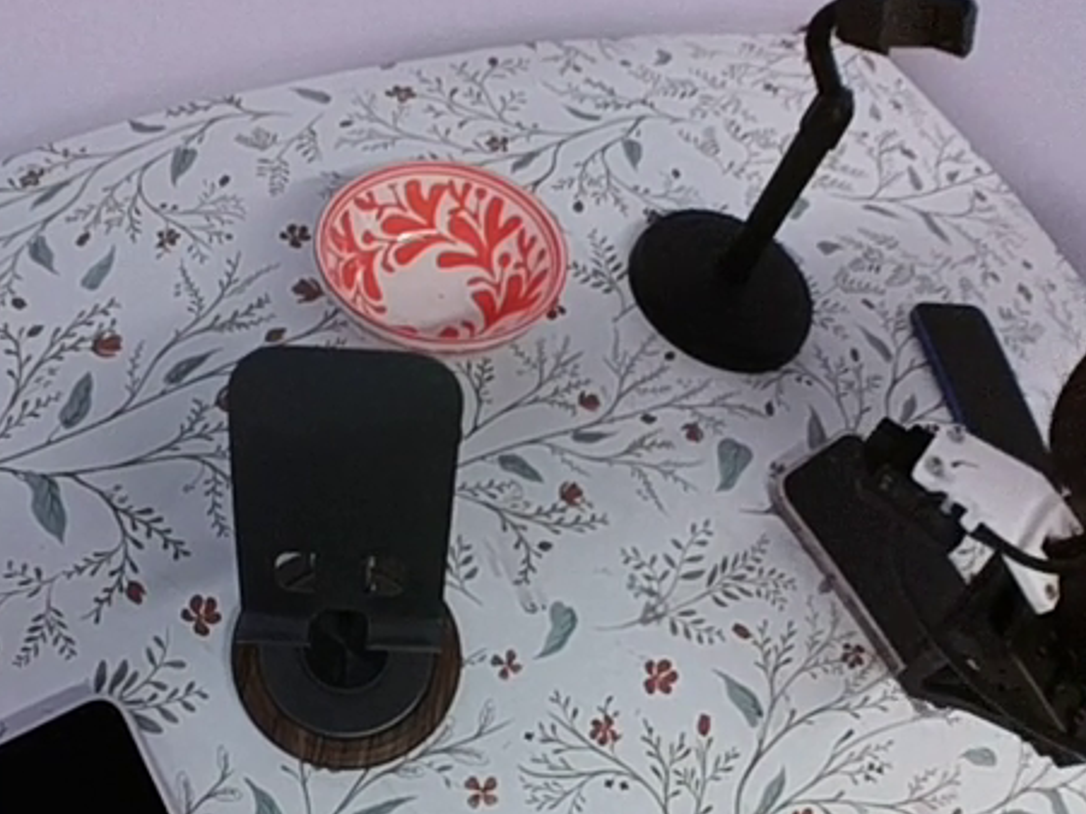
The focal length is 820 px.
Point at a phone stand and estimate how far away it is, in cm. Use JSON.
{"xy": [345, 437], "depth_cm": 23.3}
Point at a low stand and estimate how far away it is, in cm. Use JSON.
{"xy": [721, 290], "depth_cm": 43.6}
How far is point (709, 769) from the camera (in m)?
0.337
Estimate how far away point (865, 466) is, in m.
0.291
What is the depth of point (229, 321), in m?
0.386
